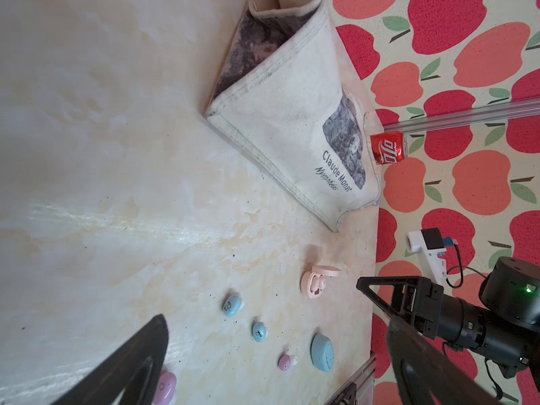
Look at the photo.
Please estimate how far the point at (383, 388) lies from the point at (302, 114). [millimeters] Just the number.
847
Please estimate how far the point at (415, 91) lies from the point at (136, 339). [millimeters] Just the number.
848
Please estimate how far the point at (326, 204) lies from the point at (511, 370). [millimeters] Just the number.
295
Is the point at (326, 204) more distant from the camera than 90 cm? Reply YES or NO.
NO
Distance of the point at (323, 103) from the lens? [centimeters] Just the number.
23.9
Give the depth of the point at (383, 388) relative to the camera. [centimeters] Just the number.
70.3
